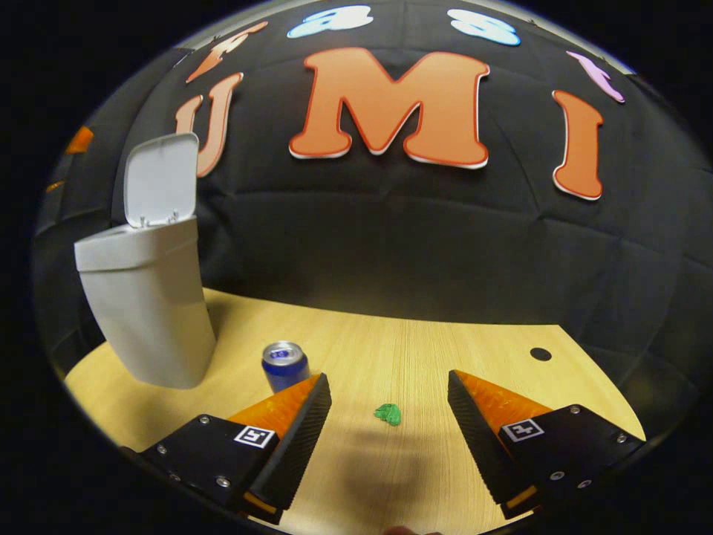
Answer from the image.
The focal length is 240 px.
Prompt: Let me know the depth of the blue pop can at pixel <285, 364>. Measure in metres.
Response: about 0.243 m

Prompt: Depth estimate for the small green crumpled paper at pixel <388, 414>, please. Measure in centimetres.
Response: about 28.2 cm

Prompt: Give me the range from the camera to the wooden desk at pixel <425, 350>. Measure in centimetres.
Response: about 43.7 cm

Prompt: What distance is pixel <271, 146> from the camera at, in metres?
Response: about 0.403 m

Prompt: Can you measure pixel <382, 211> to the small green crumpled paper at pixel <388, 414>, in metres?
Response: about 0.394 m

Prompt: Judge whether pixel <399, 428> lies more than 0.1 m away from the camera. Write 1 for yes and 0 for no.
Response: 1

